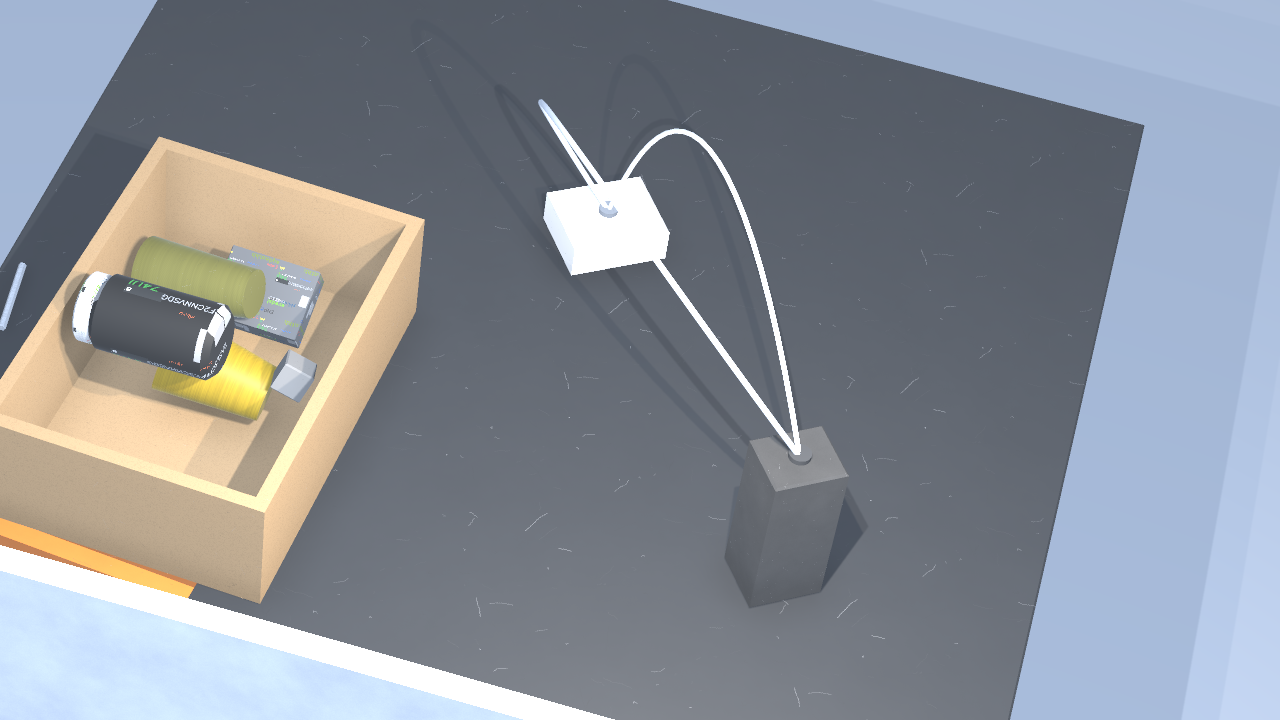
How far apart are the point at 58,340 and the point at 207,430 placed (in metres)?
0.16

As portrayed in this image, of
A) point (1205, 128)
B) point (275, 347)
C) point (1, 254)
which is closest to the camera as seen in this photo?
point (275, 347)

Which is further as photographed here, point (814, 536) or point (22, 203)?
point (22, 203)

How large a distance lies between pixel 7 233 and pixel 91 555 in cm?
121.0

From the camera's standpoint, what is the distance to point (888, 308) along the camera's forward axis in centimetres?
305.8

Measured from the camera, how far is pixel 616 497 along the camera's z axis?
2.85 metres

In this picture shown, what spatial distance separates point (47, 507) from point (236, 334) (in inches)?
11.38

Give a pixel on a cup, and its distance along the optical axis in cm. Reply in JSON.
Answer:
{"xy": [201, 275], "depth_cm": 287.6}

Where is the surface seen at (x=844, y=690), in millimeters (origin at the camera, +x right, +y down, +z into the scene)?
(175, 283, 2733)

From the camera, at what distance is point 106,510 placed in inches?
106.23

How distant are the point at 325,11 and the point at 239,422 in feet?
1.89

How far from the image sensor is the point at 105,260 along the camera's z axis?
284.0 centimetres

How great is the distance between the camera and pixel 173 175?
2.94 m

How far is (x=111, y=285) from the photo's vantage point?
108.25 inches

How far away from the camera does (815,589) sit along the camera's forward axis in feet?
9.18

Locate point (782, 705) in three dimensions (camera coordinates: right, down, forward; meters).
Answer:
(0.121, 0.294, 2.714)

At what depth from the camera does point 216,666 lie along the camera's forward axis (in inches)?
83.81

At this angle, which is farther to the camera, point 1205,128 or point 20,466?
point 1205,128
